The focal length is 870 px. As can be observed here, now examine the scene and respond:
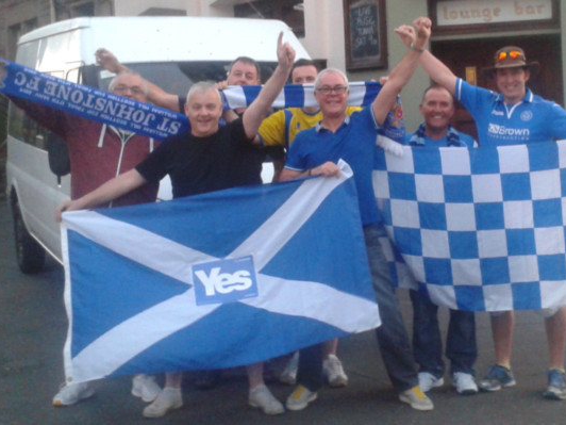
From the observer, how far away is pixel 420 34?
4711 mm

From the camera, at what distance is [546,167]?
507 cm

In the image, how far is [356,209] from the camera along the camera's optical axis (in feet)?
16.2

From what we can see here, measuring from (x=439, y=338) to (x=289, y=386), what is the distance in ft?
3.32

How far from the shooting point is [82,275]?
482 cm

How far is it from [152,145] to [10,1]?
1569 cm

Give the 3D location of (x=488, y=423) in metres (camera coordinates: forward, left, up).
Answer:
(4.81, -1.14, -1.17)

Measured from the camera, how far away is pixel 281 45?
4.81 m

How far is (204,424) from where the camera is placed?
16.4 ft

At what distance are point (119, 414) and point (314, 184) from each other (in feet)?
5.93

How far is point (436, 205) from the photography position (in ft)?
17.2

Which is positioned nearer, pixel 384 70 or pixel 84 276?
pixel 84 276

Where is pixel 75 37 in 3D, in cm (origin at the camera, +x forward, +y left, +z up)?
(731, 173, 146)

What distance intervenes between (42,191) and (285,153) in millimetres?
3423

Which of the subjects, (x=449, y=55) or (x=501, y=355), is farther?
(x=449, y=55)

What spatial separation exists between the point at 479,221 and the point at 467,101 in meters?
0.73

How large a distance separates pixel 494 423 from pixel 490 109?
1.82 metres

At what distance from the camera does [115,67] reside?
5.78m

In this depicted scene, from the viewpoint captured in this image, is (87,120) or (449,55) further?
(449,55)

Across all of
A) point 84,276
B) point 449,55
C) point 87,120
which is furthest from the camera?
point 449,55

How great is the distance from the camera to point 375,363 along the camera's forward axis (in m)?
6.05

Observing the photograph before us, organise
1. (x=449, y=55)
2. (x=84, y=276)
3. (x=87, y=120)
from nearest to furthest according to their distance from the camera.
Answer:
(x=84, y=276)
(x=87, y=120)
(x=449, y=55)

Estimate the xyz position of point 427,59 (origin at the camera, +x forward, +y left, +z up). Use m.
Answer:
(5.29, -0.88, 0.93)
